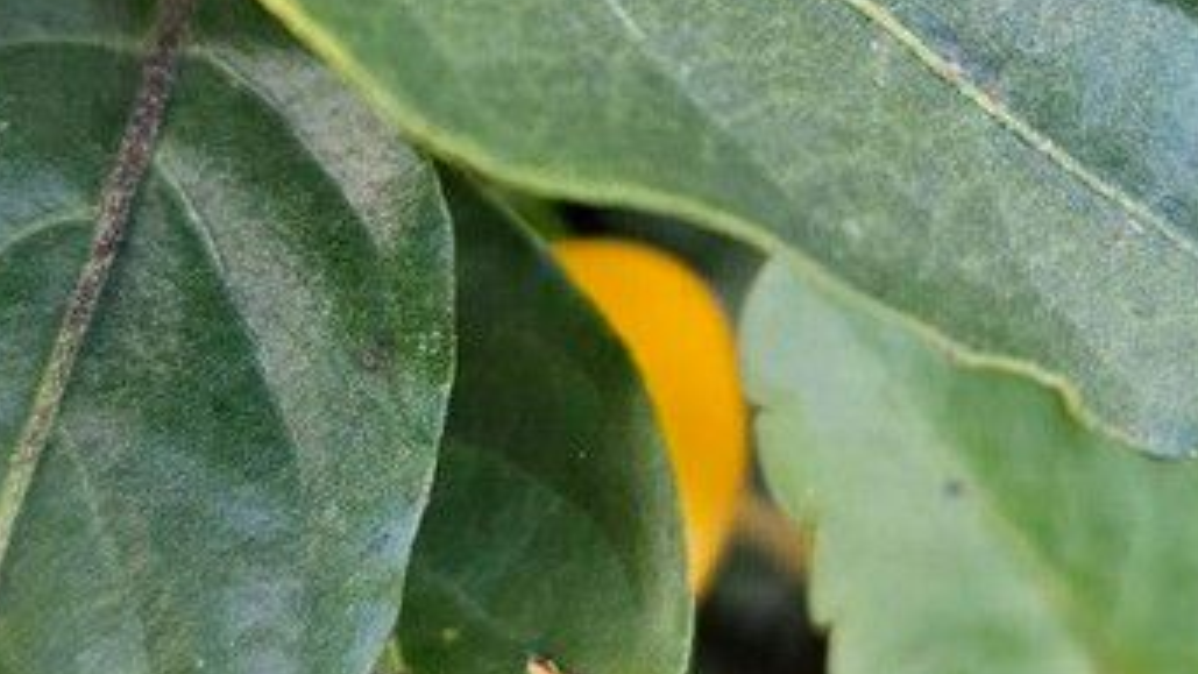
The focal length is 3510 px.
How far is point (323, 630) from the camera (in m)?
0.145
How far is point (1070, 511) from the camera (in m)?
0.201
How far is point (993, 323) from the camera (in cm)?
13.3
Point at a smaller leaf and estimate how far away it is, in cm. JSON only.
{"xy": [1011, 567], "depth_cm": 20.4}
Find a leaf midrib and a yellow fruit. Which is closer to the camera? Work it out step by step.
Leaf midrib: at (8, 508), depth ≈ 14.6 cm
Yellow fruit: at (675, 378), depth ≈ 18.6 cm
Comparison: 14.6 < 18.6
Answer: leaf midrib
